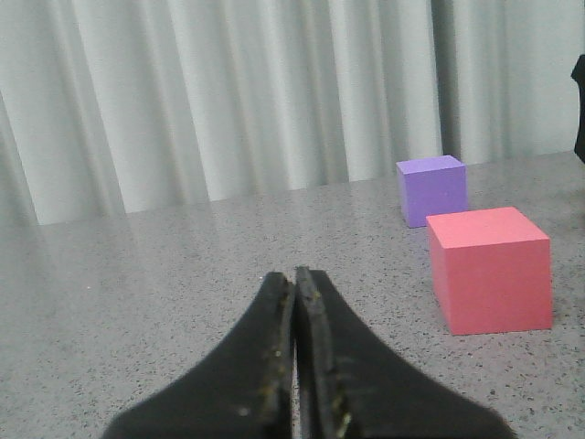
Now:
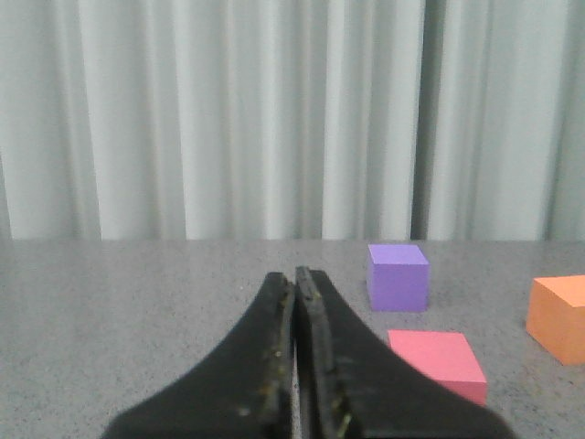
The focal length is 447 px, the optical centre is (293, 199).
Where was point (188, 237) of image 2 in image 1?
[211, 198]
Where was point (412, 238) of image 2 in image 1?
hidden
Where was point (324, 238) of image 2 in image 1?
[352, 179]
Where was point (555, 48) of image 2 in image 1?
out of view
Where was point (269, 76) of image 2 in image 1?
[269, 14]
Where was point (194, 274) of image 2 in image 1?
[219, 226]
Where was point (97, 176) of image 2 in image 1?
[111, 147]
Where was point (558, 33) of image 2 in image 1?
out of view
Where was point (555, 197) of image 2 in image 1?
out of view
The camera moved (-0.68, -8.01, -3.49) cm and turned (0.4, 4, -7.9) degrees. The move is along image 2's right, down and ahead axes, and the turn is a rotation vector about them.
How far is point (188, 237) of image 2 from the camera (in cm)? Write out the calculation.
Match in image 1: (211, 198)
Lens distortion: small
Without the rotation = (211, 198) rotated by (-0.4, -4, 7.9) degrees = (179, 188)
Shift in y = 188 - 237 = -49 px
Pixels from centre = 188 - 199 = -11 px
Depth = (focal length * move down - pixels from centre * move ahead) / shift = (447 * (-8.01) - (-11) * (-3.49)) / (-49) = (-3580.47 - 38.39) / (-49) = -3618.86 / (-49) = 73.9 cm
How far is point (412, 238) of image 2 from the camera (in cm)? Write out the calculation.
Match in image 1: hidden, so can't triangulate
Depth by eye ≈ 76.9 cm
